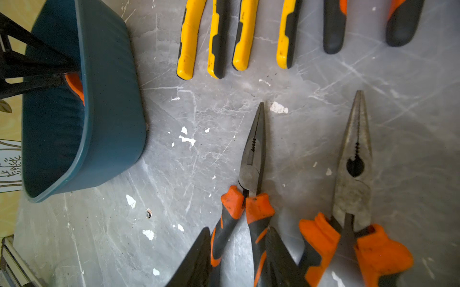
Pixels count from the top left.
Horizontally, the long-nosed orange plier @ (253,153) is offset from the gripper to the right.
The forward offset of the long-nosed orange plier @ (253,153) from the gripper's fingertips along the gripper's pointing direction is 5 cm.
